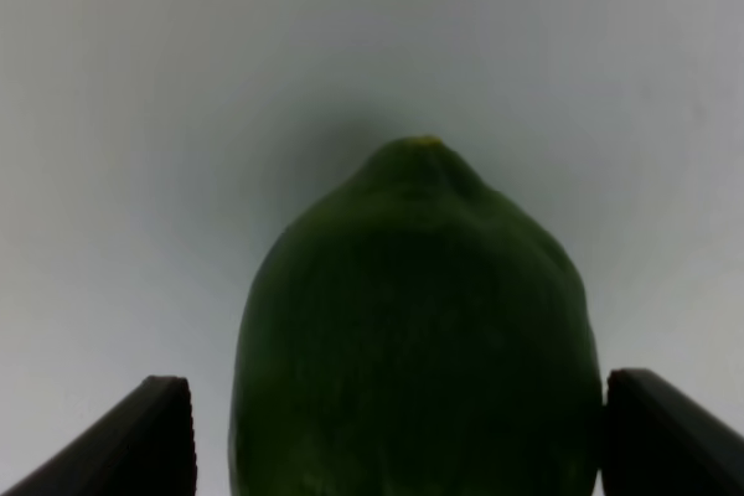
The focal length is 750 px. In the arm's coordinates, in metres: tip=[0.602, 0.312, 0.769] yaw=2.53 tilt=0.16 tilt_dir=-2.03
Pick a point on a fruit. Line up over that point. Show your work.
Fruit: pixel (417, 347)
Spot straight below the gripper: (394, 329)
Error right in the image ≈ 0.002 m
Error up in the image ≈ 0.021 m (measured parallel to the ground, though from here the point appears below the landing spot)
Image right, in the arm's axes = (cos(yaw), sin(yaw)) = (cos(2.53), sin(2.53)) = (-0.819, 0.574)
Image up, in the arm's axes = (-sin(yaw), cos(yaw)) = (-0.574, -0.819)
Move = error right × image right + error up × image up = 0.002 × (-0.819, 0.574) + 0.021 × (-0.574, -0.819) = (-0.014, -0.016) m
Goal = tip + move = (0.602, 0.312) + (-0.014, -0.016) = (0.588, 0.296) m
Length of the move = √((-0.014)² + (-0.016)²) = 0.021 m
Lined up to begin with (within 0.02 m)? 0.021 ≥ 0.02, so no
